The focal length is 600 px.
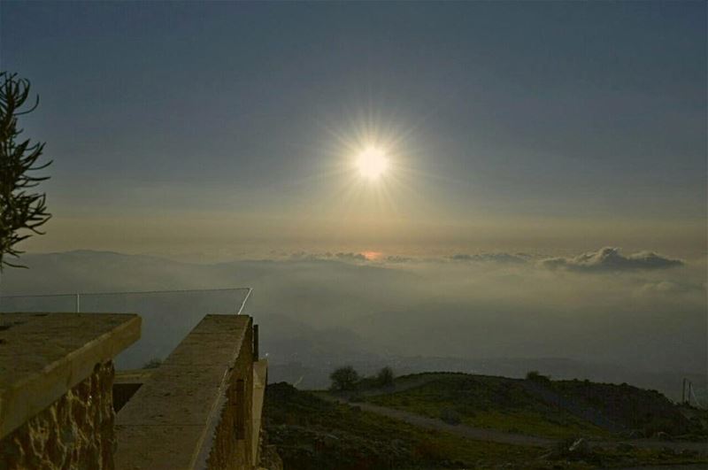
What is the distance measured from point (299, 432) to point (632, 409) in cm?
2708

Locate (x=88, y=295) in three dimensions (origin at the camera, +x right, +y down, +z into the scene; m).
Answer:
(-3.84, 0.87, 8.59)

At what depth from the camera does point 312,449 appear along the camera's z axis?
1761 cm

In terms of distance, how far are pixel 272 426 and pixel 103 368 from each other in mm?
17778

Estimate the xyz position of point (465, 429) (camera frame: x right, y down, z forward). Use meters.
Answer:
(5.18, 9.02, 27.56)

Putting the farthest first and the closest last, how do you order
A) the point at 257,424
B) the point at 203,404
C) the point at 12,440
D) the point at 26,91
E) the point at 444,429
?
the point at 444,429
the point at 257,424
the point at 203,404
the point at 26,91
the point at 12,440

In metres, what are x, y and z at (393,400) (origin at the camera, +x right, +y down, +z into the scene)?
(2.23, 9.38, 33.75)

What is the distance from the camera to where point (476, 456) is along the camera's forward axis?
21578 millimetres

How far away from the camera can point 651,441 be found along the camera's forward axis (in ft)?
88.1

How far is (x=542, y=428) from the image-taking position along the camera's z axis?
97.3ft

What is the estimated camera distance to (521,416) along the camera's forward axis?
32.5m

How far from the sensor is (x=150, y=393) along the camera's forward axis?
4.68 m

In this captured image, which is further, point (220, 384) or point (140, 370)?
point (140, 370)

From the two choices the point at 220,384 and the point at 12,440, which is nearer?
the point at 12,440

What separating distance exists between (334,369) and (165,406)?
37.3 metres

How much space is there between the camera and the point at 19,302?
312 inches

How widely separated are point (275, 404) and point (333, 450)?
22.4ft

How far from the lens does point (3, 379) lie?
165cm

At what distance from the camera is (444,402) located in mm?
33469

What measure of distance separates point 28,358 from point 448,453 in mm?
20925

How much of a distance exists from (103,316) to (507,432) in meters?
27.8

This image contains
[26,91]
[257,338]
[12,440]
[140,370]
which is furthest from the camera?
[257,338]
